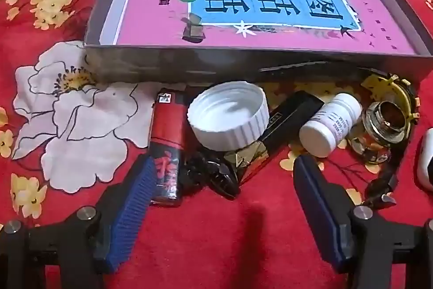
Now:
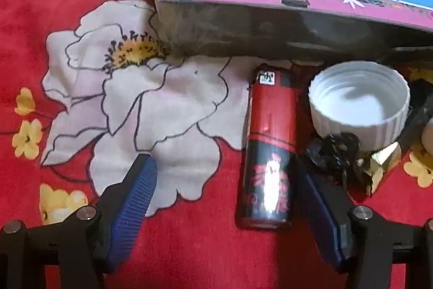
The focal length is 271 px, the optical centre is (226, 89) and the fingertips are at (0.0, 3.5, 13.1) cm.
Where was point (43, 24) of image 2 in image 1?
[12, 60]
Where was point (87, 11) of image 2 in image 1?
[43, 50]
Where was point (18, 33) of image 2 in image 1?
out of view
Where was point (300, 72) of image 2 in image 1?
[191, 92]
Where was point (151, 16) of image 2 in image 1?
[86, 55]
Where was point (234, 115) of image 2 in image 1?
[140, 124]
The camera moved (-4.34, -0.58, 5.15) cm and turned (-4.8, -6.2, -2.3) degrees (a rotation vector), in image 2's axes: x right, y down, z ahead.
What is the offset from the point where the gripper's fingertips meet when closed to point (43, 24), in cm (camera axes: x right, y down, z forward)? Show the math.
Match in image 1: (12, 60)
Lens distortion: too large to triangulate
Depth ~ 14.0 cm
Right of the camera ~ -11.6 cm
Down from the camera ~ -4.1 cm
Offset = (right, down, depth) - fingertips = (-11.6, -4.1, 14.0) - (0.0, 3.5, 13.1) = (-11.6, -7.6, 0.9) cm
Would the fingertips close on that exact spot? no
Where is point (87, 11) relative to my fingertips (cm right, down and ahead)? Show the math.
Match in image 1: (43, 50)
Lens distortion: large, but it mostly cancels out here
With the camera's turn undone = (43, 50) rotated by (4.8, 6.2, 2.3) degrees = (82, 23)
Parallax in y = 23 - 11 = 12 px
Pixels from centre = 23 - 89 = -66 px
Depth = (focal length * move down - pixels from centre * move ahead) / parallax = (271 * (-0.58) - (-66) * 5.15) / 12 = (-157.18 - (-339.9)) / 12 = 182.72 / 12 = 15.2 cm
Right of the camera ~ -8.9 cm
Down from the camera ~ -5.0 cm
Offset = (right, down, depth) - fingertips = (-8.9, -5.0, 15.2) - (0.0, 3.5, 13.1) = (-8.9, -8.5, 2.1) cm
Would the fingertips close on that exact spot? no
